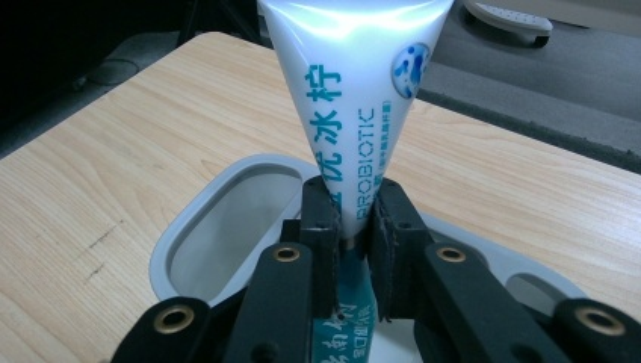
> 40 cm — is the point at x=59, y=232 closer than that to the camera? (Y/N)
Y
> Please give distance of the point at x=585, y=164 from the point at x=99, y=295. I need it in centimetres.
40.9 cm
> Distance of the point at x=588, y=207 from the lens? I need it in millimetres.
265 mm
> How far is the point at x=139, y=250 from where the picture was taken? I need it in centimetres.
24.5 cm
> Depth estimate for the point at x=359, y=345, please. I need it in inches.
4.1 in
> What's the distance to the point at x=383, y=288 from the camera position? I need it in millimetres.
83 mm
